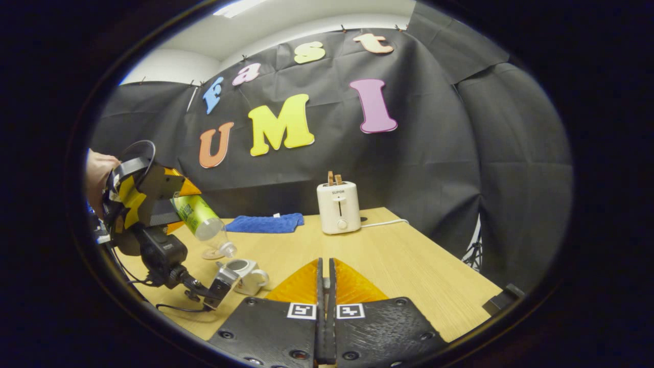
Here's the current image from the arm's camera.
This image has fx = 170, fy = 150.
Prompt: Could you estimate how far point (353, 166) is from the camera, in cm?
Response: 71.9 cm

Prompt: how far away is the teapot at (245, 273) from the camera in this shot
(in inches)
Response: 8.5 in

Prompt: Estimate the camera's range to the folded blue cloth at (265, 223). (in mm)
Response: 676 mm

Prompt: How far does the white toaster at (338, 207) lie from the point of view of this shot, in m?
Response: 0.502 m

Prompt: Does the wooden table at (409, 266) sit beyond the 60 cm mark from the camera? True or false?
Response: False

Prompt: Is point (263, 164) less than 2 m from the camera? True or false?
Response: True

